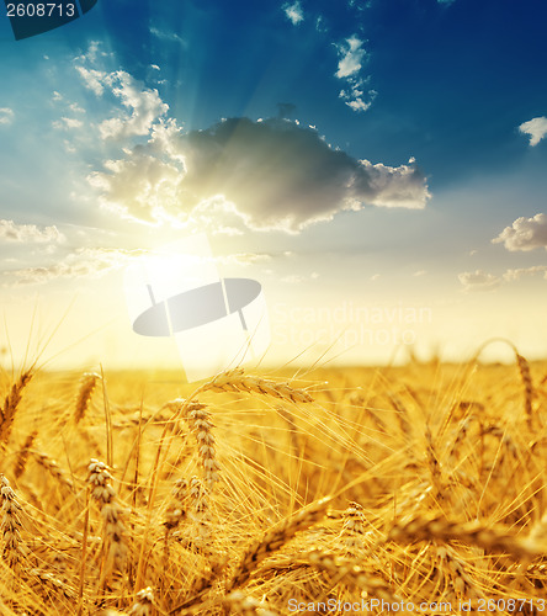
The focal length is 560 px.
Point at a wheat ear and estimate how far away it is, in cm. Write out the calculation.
Location: (255, 386)
Edge pixels: (206, 383), (312, 398)
Span in the image = sqrt((312 - 206)^2 + (398 - 383)^2) = 107 px
Real span ≈ 8.5 cm
Depth = focal length * real span / span in the image = 560 * 8.5 / 107 = 44.5 cm
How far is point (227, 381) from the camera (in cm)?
44.8
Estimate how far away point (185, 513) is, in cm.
43.8
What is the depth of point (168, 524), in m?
0.430
